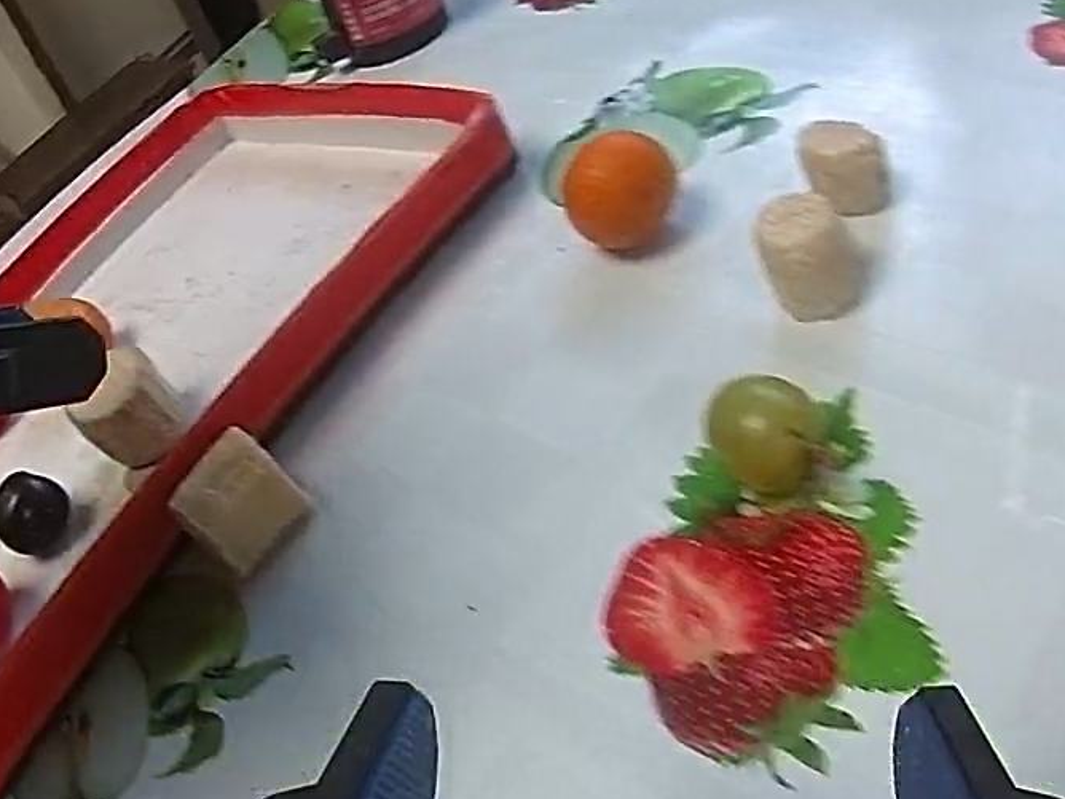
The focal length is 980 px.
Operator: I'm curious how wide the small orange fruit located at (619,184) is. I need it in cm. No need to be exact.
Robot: 3cm
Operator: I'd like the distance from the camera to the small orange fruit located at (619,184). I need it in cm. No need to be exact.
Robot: That's 28cm.
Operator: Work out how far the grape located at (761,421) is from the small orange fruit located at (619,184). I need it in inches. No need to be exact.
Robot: approx 4in
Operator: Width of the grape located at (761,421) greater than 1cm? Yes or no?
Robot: yes
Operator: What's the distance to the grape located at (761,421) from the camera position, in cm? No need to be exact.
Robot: The grape located at (761,421) sits about 22cm away.
